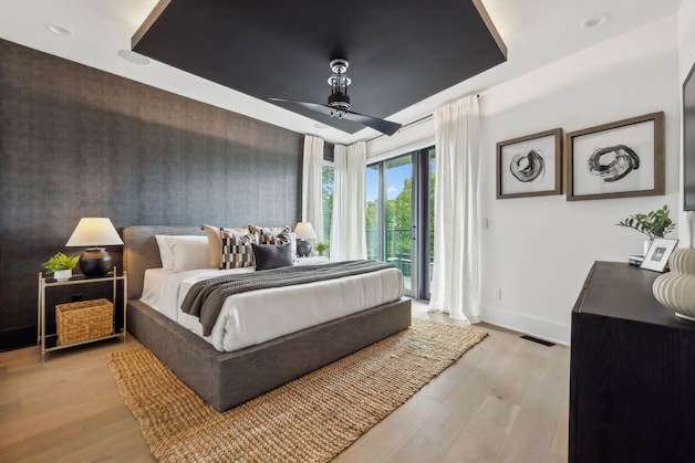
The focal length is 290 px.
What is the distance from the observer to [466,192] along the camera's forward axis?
3.44 m

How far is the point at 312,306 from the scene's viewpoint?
2.16m

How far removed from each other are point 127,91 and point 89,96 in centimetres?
35

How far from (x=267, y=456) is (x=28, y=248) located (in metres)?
2.92

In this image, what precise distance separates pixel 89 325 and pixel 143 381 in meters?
1.05

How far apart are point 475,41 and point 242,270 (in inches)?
111

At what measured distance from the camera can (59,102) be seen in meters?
2.71

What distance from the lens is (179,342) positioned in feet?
6.50

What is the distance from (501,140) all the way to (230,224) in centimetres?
349

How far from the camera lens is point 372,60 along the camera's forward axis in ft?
8.14

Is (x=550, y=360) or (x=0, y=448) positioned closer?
(x=0, y=448)

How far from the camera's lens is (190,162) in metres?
3.56

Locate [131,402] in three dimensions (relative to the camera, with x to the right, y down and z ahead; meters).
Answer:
(-1.32, 1.04, 1.75)

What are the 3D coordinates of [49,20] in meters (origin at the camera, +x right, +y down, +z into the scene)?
(-2.31, -1.63, 2.24)

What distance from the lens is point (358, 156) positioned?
5.04 metres

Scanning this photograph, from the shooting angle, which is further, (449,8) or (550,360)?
(550,360)

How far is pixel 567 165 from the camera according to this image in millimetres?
2733

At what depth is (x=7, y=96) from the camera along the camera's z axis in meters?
2.48

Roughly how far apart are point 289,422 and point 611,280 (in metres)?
1.79

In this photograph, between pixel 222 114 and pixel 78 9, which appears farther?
pixel 222 114

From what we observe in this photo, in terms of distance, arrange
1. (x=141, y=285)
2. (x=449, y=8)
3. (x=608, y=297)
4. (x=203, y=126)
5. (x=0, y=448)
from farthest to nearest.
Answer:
(x=203, y=126) → (x=141, y=285) → (x=449, y=8) → (x=0, y=448) → (x=608, y=297)

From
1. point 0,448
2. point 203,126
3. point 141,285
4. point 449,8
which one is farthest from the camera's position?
point 203,126

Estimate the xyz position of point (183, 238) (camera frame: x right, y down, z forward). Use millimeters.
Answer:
(-1719, 69, 3026)
